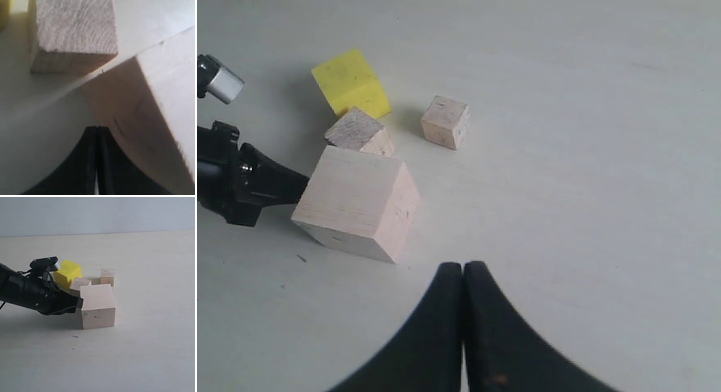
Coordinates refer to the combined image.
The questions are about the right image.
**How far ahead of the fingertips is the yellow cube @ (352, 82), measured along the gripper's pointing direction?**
Approx. 14.3 inches

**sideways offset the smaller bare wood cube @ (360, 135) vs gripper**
Left 3.9 inches

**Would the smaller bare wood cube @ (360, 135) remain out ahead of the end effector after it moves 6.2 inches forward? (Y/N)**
Y

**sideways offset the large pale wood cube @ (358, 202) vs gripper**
Left 3.4 inches

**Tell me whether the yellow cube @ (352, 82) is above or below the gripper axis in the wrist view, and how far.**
Up 0.8 inches

